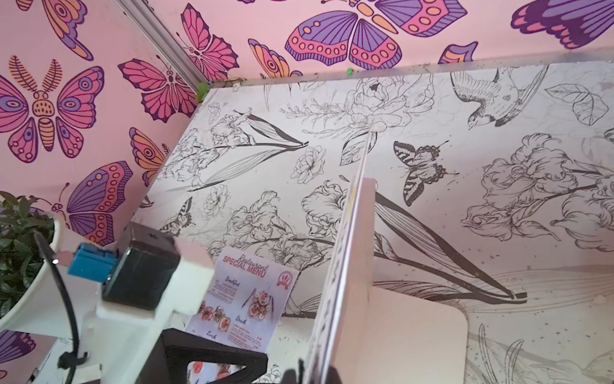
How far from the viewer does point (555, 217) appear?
31.0 centimetres

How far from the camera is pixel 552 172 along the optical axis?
333 mm

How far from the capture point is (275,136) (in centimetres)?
56.5

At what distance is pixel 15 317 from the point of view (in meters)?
0.390

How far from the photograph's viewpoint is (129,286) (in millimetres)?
149

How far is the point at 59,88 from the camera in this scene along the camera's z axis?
0.596 metres

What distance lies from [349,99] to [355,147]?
100 millimetres

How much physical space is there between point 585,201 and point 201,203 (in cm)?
52.0

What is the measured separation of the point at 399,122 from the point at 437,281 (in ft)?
0.719

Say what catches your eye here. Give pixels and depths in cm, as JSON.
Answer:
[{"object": "pink menu", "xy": [249, 293], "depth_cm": 42.0}]

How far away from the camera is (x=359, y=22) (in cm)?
50.6

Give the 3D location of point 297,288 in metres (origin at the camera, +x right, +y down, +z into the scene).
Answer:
(-0.012, 0.113, 0.394)

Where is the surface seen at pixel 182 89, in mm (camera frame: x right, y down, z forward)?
(-308, -234, 798)

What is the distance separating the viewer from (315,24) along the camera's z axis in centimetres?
54.5

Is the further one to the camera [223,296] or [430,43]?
[430,43]

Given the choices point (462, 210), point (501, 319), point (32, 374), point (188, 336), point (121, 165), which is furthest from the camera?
point (121, 165)

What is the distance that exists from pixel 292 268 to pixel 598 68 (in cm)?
41.6

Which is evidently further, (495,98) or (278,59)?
(278,59)
